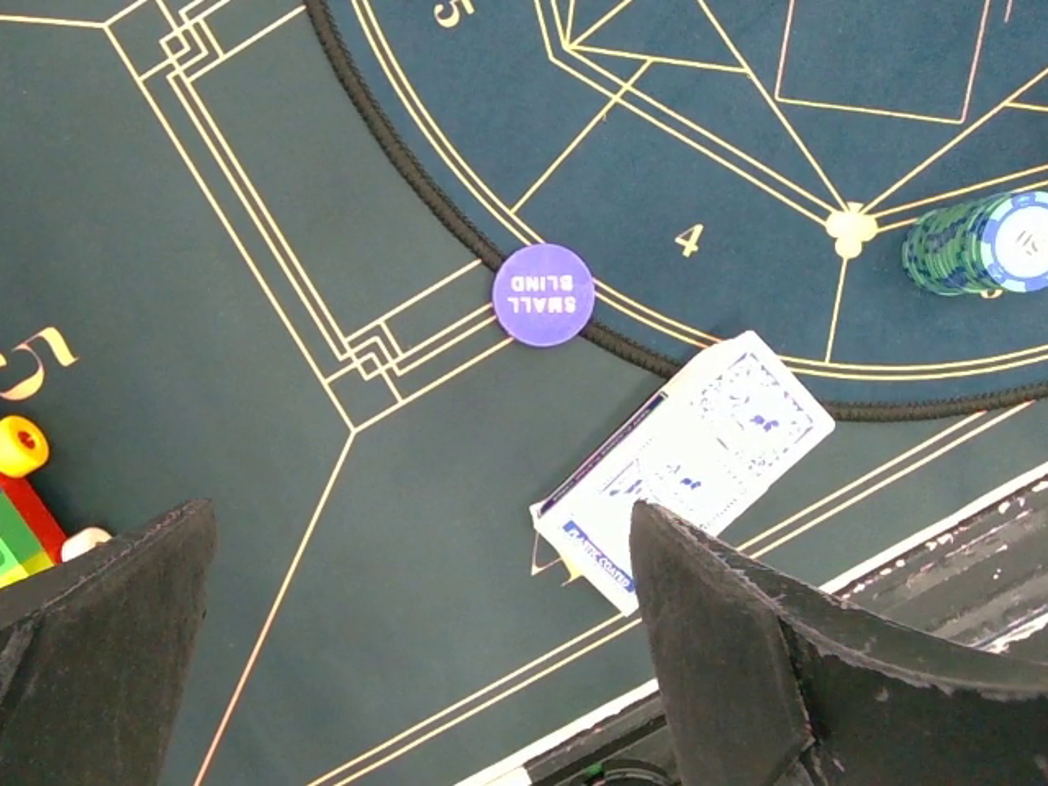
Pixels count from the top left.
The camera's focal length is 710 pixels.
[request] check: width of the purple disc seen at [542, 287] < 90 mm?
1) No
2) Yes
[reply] 2) Yes
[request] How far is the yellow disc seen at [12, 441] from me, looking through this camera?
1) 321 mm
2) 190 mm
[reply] 1) 321 mm
